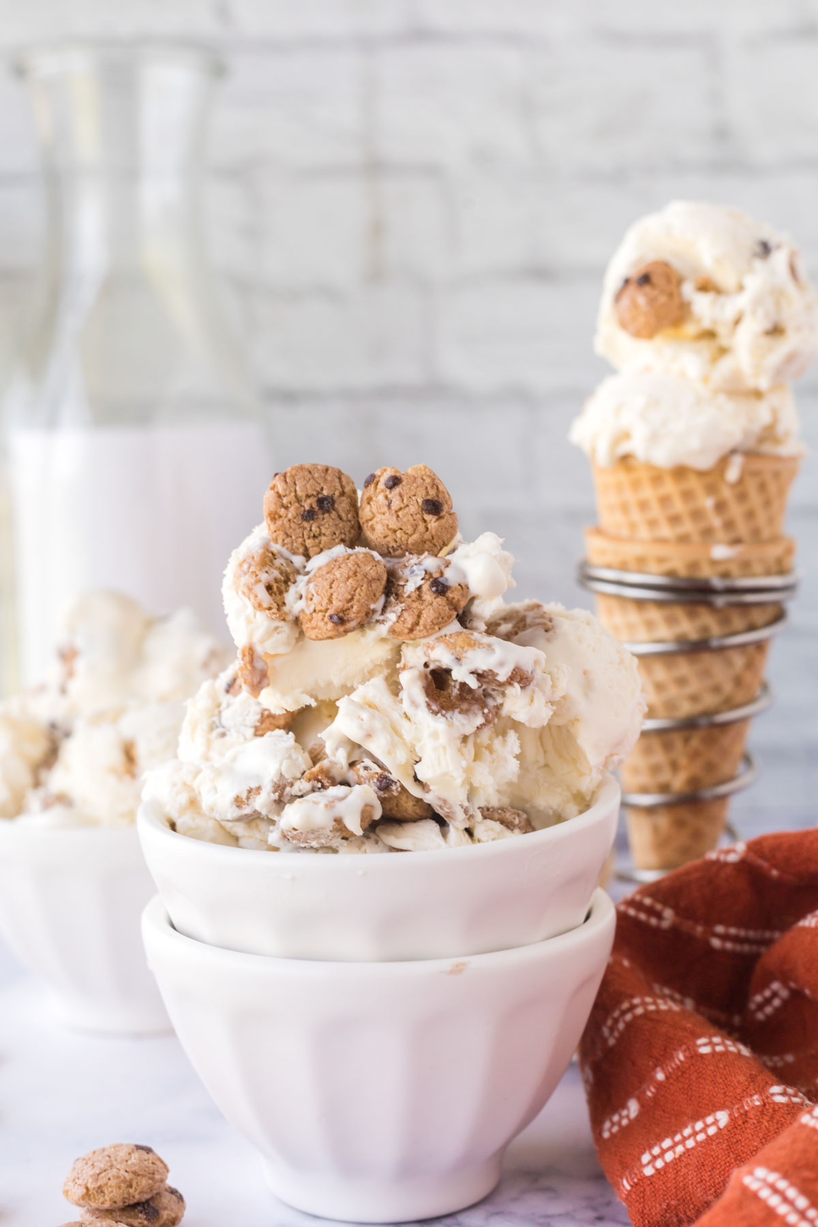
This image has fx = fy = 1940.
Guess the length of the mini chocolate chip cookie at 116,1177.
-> 2.3 cm
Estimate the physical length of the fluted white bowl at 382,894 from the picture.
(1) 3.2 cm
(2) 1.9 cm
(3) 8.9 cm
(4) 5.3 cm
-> 3
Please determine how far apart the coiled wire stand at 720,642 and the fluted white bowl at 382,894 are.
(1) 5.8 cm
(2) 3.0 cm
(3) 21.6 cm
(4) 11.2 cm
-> 3
